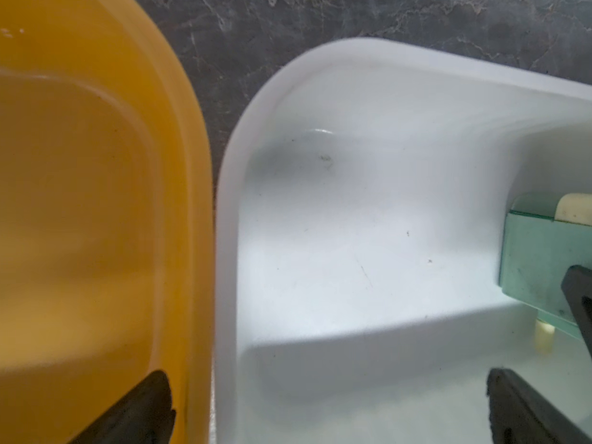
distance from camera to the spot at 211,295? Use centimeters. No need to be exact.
~9 cm

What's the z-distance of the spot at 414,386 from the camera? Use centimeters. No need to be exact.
~18 cm

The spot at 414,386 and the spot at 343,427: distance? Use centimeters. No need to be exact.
~5 cm

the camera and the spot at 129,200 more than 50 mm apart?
yes

